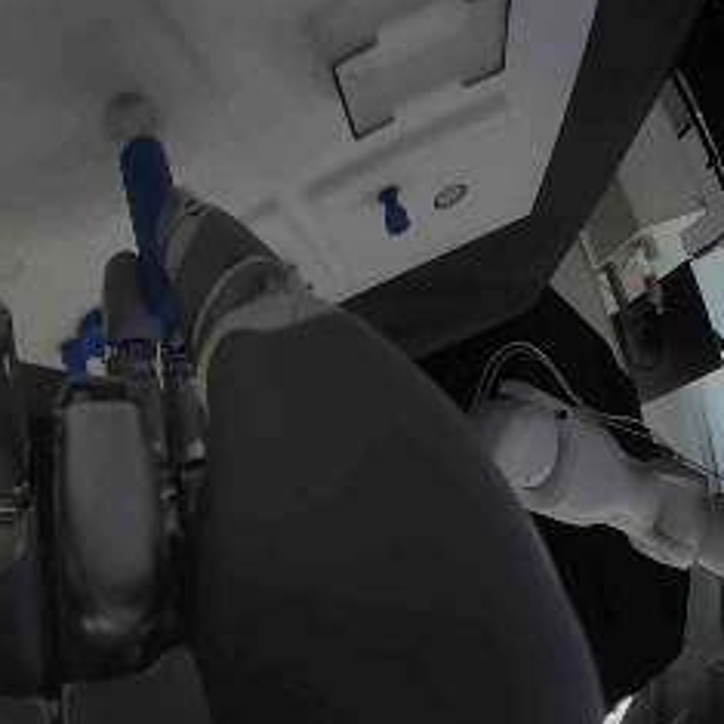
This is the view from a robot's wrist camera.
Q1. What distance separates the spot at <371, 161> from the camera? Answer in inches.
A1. It's roughly 7.9 in from the lens.

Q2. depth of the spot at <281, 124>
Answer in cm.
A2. 16.0 cm, roughly.

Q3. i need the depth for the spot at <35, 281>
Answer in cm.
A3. Close to 16.2 cm.

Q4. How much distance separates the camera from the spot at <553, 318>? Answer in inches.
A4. The spot at <553, 318> sits about 54.1 in away.

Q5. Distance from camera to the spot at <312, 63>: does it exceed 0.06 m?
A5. yes

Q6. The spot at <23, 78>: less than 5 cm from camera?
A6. no

